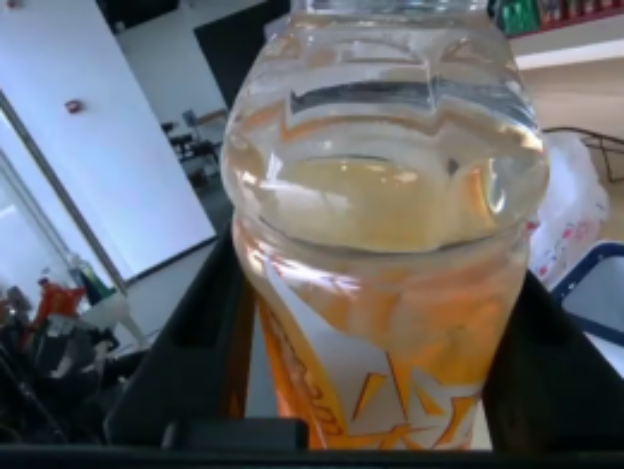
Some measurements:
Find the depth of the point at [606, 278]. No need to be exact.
320mm

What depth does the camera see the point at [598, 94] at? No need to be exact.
640mm

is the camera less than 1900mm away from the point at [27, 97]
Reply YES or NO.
NO

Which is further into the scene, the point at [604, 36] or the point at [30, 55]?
the point at [30, 55]

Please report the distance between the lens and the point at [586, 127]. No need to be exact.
684mm

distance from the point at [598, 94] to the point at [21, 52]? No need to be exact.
3674mm

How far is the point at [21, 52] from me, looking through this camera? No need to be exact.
3091mm

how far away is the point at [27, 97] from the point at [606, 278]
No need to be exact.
3805mm

